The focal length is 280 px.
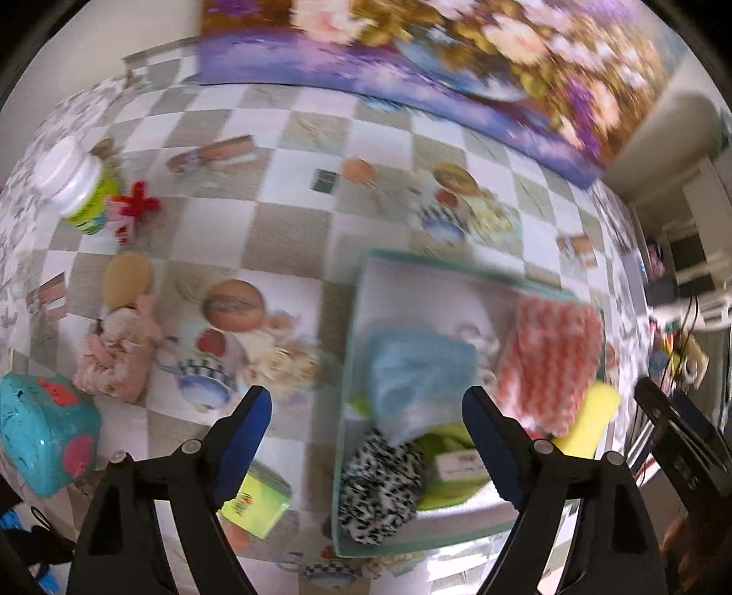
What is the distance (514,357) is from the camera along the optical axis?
0.209m

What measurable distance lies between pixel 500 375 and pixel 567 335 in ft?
0.212

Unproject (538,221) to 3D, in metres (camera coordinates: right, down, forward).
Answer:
(0.203, -0.108, 0.270)

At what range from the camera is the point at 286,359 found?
0.636ft

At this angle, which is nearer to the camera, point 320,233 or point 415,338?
point 415,338

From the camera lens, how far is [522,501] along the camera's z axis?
5.5 centimetres

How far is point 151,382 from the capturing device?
0.167 metres

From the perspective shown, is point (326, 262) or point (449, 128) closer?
point (326, 262)

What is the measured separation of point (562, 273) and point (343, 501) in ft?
1.054

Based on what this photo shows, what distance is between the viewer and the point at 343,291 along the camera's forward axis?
21.1 cm

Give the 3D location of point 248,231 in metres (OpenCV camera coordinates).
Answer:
(-0.092, -0.065, 0.203)

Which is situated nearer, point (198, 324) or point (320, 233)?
point (198, 324)

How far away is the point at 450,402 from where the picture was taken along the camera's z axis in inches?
6.86

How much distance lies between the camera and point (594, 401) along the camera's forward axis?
19.0cm

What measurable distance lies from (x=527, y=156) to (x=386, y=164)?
22.4 centimetres

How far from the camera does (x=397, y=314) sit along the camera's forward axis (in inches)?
8.38

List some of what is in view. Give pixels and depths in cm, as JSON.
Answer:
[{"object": "small white box", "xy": [457, 467], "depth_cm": 15.2}, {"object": "checked desk", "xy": [293, 192], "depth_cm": 21.6}]

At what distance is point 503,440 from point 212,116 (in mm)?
353
